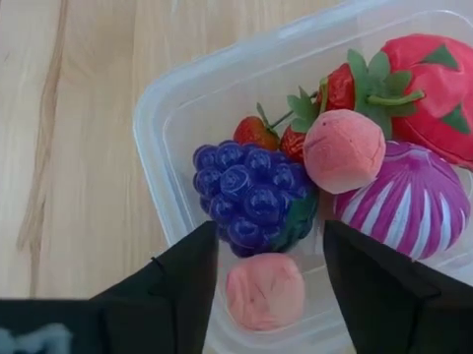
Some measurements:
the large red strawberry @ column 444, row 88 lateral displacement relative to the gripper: 7.4 centimetres to the right
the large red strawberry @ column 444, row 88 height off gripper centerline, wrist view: 4.5 centimetres up
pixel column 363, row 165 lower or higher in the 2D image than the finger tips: higher
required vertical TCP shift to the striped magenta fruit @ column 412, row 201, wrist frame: 0.7 centimetres up
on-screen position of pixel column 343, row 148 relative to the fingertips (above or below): above
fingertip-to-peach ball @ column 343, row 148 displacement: 2.7 centimetres to the right, 2.5 centimetres up, 1.7 centimetres forward
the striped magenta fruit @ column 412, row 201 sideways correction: 5.3 centimetres to the right
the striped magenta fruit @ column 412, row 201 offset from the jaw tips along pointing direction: 1.1 centimetres
